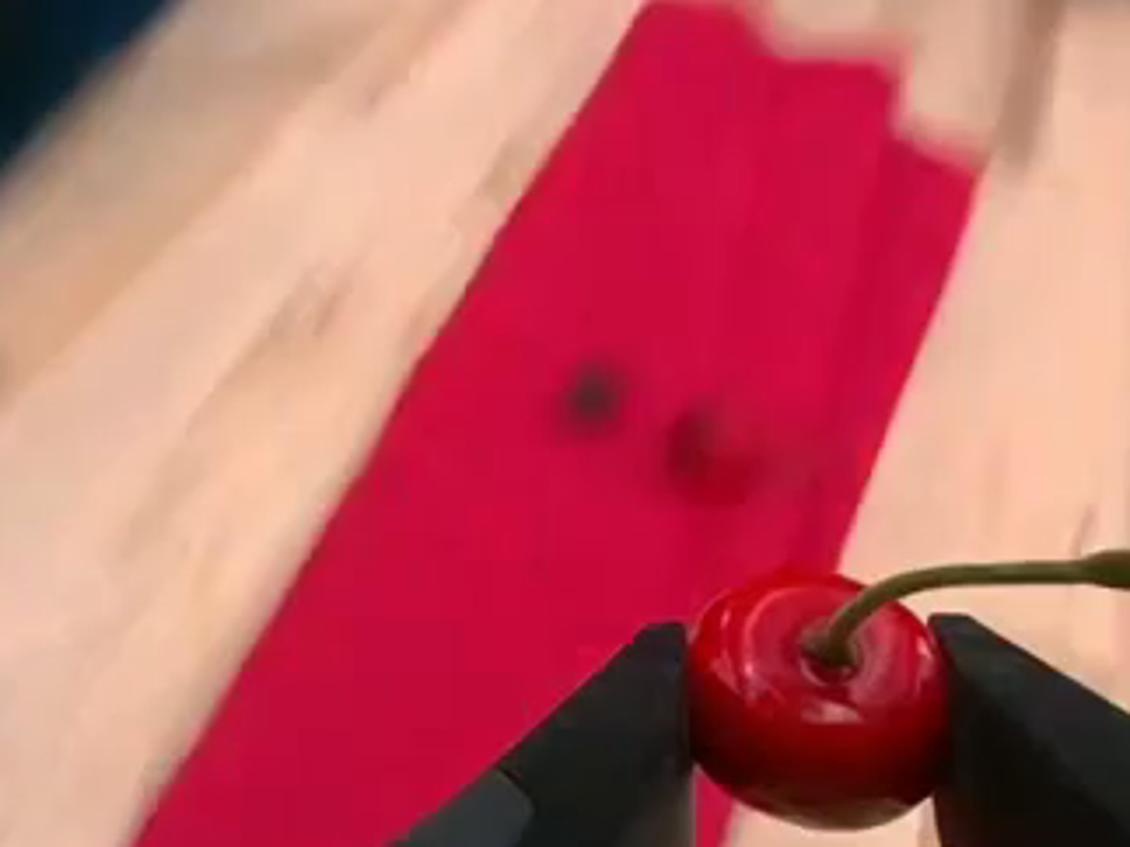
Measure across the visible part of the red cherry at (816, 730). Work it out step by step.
True span ≈ 2.2 cm
Edges: (816, 575), (816, 827)
Span in pixels = 827 - 575 = 252 px
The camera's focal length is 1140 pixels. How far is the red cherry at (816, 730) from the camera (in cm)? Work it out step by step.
Depth = focal length * true span / span in pixels = 1140 * 2.2 / 252 = 10.0 cm
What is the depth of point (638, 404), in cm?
33.7
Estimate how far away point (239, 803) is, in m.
0.240
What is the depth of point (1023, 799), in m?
0.079
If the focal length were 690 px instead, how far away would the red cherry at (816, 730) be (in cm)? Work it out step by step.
Depth = focal length * true span / span in pixels = 690 * 2.2 / 252 = 6.0 cm
